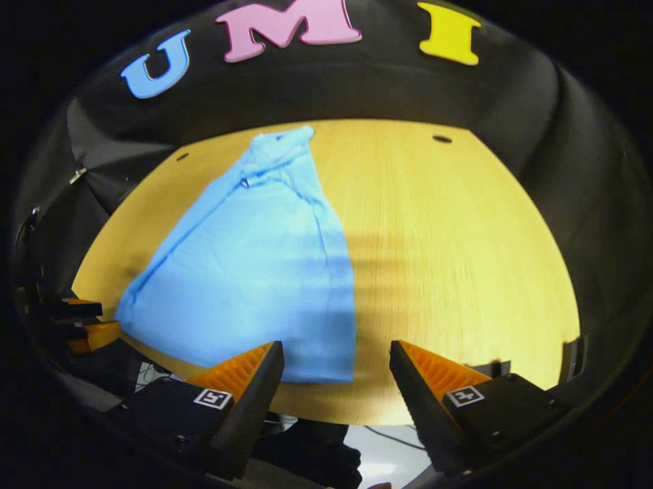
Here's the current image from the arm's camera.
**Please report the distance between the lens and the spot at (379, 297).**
220 millimeters.

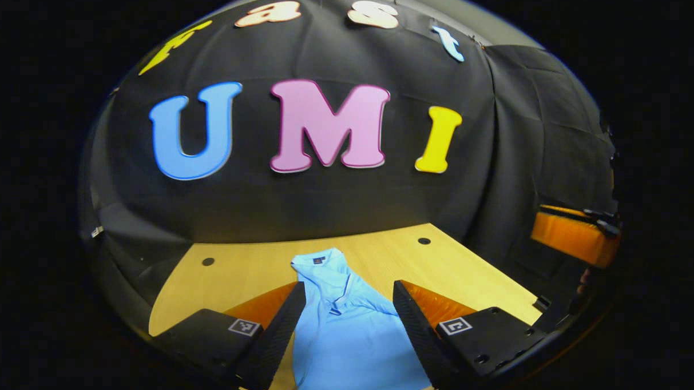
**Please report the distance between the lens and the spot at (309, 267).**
506 millimeters.

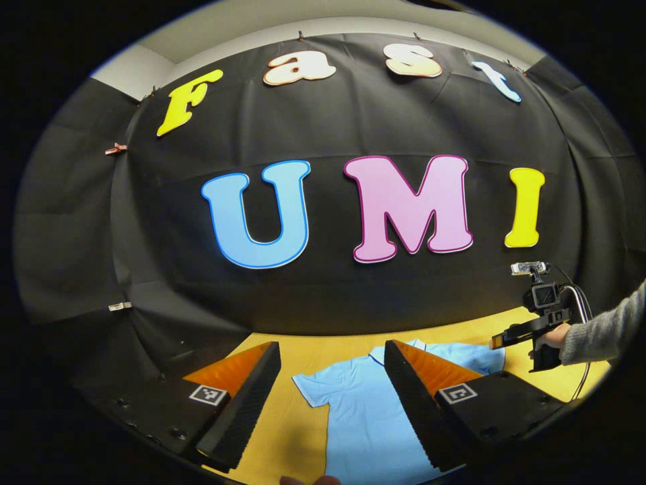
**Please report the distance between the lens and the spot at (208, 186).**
559 millimeters.

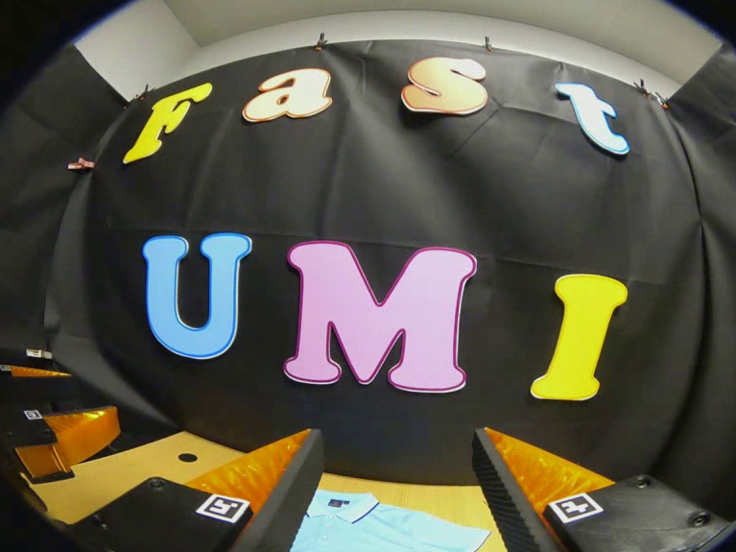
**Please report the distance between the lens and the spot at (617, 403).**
466 millimeters.

